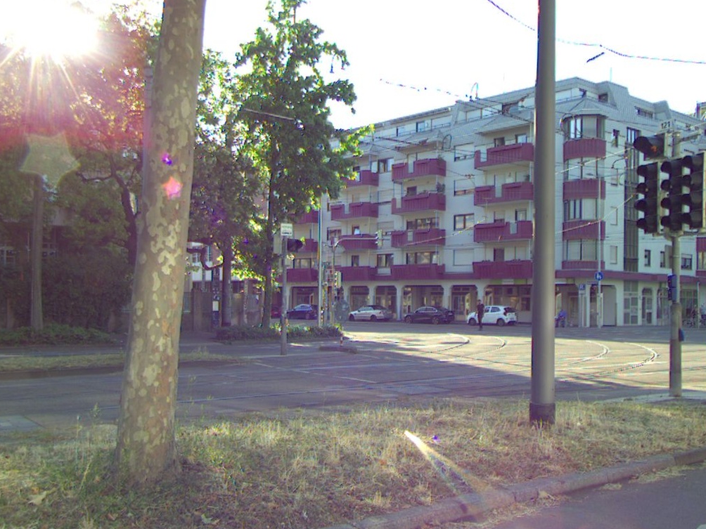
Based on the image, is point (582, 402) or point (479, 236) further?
point (479, 236)

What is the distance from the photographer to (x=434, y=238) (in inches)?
2286

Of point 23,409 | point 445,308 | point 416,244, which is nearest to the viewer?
point 23,409

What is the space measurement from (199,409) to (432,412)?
132 inches

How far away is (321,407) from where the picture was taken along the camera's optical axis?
8.69 meters

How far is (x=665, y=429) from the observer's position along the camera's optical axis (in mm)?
7133

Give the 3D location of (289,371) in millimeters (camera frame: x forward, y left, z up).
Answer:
(14084, 1320, -2102)

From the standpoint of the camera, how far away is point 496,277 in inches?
2165

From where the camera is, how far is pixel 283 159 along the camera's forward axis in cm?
2705

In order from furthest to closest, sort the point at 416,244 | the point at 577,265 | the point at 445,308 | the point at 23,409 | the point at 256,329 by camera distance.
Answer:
the point at 416,244 → the point at 445,308 → the point at 577,265 → the point at 256,329 → the point at 23,409

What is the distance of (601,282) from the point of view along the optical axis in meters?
53.6

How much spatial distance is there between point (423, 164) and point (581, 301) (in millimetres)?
16499

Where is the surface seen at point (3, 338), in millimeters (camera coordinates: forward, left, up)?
(20643, 10857, -2185)

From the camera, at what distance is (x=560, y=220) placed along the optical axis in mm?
51454

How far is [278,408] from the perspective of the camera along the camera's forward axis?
861 cm

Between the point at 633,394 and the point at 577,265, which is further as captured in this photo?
the point at 577,265

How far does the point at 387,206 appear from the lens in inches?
2468

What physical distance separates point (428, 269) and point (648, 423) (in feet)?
166

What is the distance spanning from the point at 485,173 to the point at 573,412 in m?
49.7

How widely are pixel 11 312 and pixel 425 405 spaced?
71.1ft

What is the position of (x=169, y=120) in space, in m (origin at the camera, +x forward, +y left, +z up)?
(4.51, 1.21, 0.91)

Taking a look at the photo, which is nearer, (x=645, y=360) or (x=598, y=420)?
(x=598, y=420)

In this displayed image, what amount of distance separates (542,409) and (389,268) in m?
53.3
